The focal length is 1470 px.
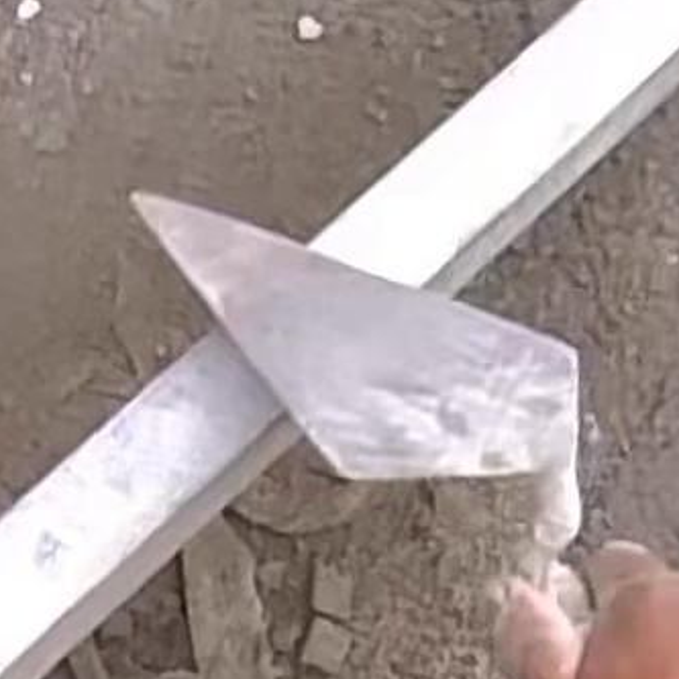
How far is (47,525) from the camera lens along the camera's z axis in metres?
0.502

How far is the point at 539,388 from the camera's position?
1.686ft

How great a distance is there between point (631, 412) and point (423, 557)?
0.460 feet

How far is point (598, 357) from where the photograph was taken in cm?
81.8

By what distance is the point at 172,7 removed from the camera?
33.25 inches

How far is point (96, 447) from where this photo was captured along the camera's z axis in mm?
515

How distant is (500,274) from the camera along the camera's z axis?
828 mm

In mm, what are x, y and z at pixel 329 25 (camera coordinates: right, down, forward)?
(-7, -178, 861)

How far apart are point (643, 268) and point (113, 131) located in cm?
30.2

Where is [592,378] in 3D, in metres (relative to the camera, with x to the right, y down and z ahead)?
(0.135, 0.022, 0.814)

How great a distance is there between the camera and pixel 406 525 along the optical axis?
0.772m

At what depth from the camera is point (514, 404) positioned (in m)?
0.498

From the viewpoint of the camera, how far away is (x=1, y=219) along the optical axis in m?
0.784

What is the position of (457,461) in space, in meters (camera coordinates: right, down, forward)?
(0.037, 0.039, 0.466)
